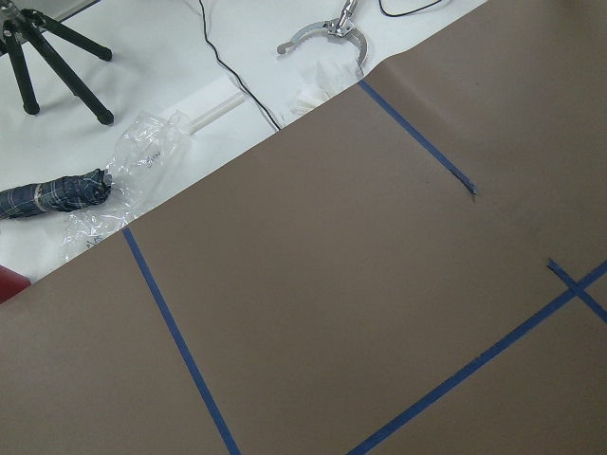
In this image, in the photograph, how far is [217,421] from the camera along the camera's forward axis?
48.2 centimetres

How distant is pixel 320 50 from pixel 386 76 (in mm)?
243

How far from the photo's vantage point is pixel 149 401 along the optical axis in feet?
1.651

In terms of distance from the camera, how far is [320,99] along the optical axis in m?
0.772

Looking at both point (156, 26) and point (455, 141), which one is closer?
point (455, 141)

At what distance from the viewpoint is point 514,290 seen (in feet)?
1.613

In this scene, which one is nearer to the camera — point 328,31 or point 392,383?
point 392,383

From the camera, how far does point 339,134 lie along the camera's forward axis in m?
0.624

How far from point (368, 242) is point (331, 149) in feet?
0.496

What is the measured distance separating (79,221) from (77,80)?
0.264 m

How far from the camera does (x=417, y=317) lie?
496 millimetres

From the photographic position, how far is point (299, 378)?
488mm

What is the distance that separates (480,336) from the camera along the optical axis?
0.477 meters

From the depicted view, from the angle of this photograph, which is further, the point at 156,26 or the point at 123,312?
the point at 156,26

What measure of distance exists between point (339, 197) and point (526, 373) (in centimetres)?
29.3

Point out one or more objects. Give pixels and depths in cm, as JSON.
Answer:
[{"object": "folded umbrella", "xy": [52, 194], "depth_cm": 73.5}, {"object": "tripod", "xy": [63, 69], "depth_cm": 77.8}]

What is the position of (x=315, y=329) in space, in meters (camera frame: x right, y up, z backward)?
(0.013, -0.115, -0.509)

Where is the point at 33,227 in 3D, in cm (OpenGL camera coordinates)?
(-46.9, 0.5, -76.4)
